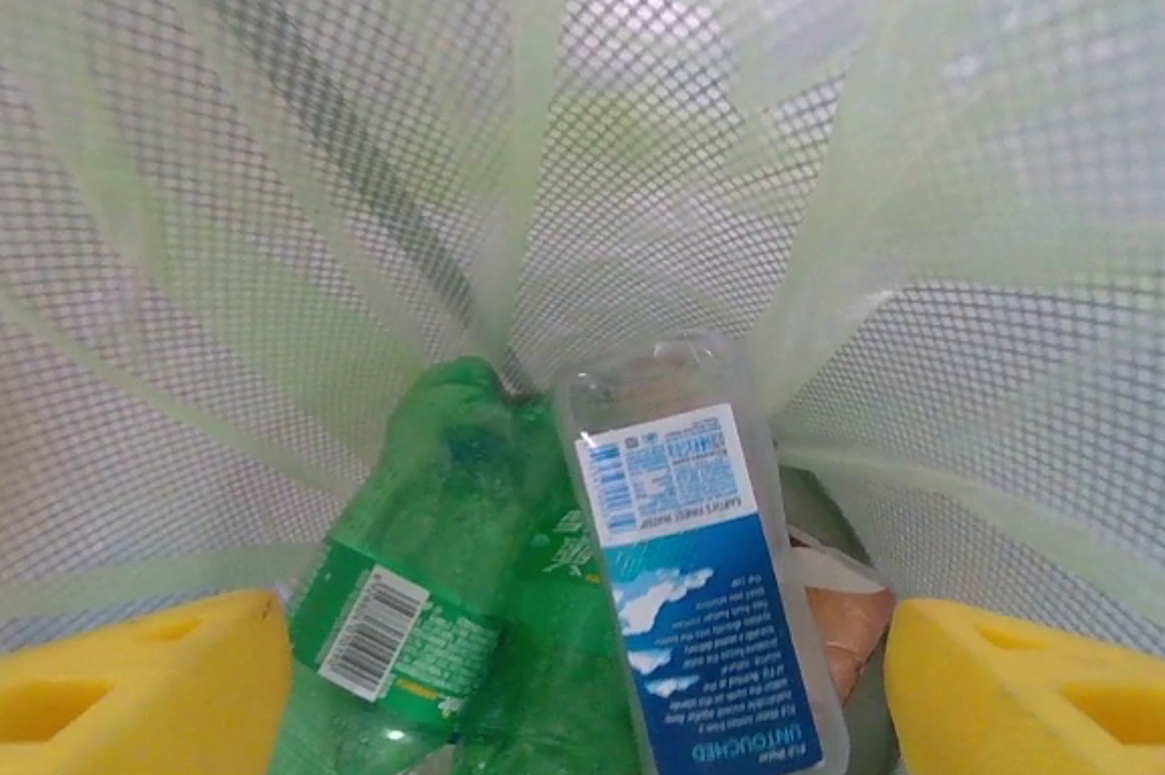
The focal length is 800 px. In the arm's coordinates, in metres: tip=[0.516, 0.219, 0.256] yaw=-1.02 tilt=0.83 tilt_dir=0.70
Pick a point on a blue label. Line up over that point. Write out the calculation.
Blue label: at (695, 588)
Spot straight below the gripper: (663, 647)
Error right in the picture ≈ 0.008 m
Error up in the picture ≈ 0.014 m
Picture right, in the arm's axes = (cos(yaw), sin(yaw)) = (cos(-1.02), sin(-1.02)) = (0.523, -0.852)
Picture up, in the arm's axes = (-sin(yaw), cos(yaw)) = (0.852, 0.523)
Move = error right * picture right + error up * picture up = 0.008 * (0.523, -0.852) + 0.014 * (0.852, 0.523) = (0.016, 0.001) m
New position = tip + move = (0.516, 0.219) + (0.016, 0.001) = (0.532, 0.220) m
Length of the move = sqrt(0.016^2 + 0.001^2) = 0.016 m
Lined up already (within 0.02 m)? 0.016 < 0.02, so yes
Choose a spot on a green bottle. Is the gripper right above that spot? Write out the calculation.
Green bottle: at (433, 618)
Spot straight below the gripper: (663, 647)
Error right in the picture ≈ -0.063 m
Error up in the picture ≈ 0.007 m
Picture right, in the arm's axes = (cos(yaw), sin(yaw)) = (cos(-1.02), sin(-1.02)) = (0.523, -0.852)
Picture up, in the arm's axes = (-sin(yaw), cos(yaw)) = (0.852, 0.523)
Move = error right * picture right + error up * picture up = -0.063 * (0.523, -0.852) + 0.007 * (0.852, 0.523) = (-0.027, 0.057) m
New position = tip + move = (0.516, 0.219) + (-0.027, 0.057) = (0.489, 0.276) m
Length of the move = sqrt((-0.027)^2 + 0.057^2) = 0.063 m
Lined up (within 0.02 m)? 0.063 >= 0.02, so no
